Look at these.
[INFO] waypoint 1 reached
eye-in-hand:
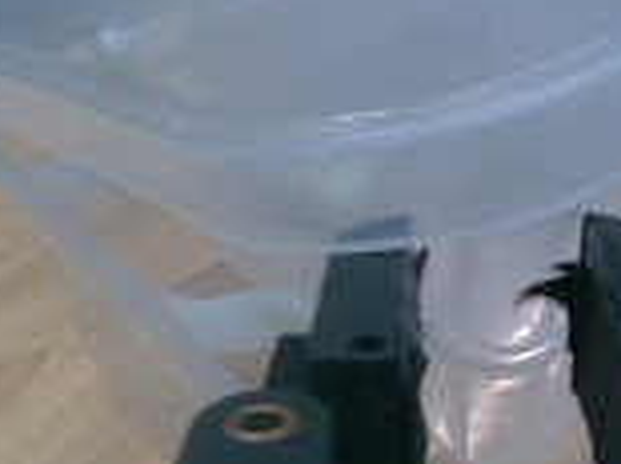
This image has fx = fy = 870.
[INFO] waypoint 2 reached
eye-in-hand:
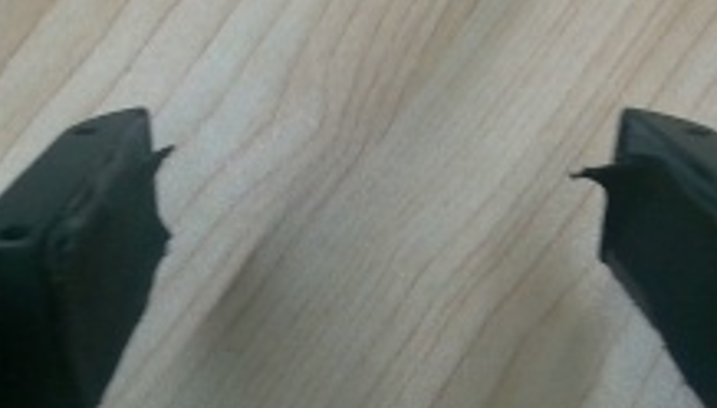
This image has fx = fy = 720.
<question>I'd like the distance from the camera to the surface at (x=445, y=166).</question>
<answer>12.5 cm.</answer>
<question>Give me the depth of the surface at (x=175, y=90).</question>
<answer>I'd estimate 13.2 cm.</answer>
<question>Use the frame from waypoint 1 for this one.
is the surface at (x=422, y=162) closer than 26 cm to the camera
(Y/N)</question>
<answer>Y</answer>
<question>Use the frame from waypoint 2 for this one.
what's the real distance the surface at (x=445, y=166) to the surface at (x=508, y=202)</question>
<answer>Just about 1.2 cm.</answer>
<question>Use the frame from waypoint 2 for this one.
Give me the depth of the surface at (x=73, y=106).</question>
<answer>Depth: 13.2 cm.</answer>
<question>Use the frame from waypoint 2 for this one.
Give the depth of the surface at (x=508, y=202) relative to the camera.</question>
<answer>The surface at (x=508, y=202) sits about 12.2 cm away.</answer>
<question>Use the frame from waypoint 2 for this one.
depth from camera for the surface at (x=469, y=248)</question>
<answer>It's roughly 12.0 cm from the lens.</answer>
